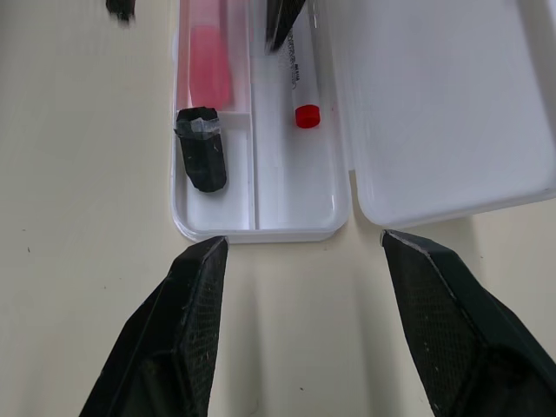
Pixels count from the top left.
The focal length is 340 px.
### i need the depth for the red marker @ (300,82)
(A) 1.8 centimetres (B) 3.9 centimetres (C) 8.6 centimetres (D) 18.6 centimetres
(D) 18.6 centimetres

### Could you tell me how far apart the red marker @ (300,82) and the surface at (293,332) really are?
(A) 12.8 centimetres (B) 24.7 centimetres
(A) 12.8 centimetres

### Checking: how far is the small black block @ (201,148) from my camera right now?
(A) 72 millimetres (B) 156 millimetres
(B) 156 millimetres

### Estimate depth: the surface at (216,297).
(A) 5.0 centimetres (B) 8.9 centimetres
(B) 8.9 centimetres

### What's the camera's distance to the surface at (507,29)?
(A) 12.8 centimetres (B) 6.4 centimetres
(A) 12.8 centimetres

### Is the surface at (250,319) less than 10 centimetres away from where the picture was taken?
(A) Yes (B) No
(B) No

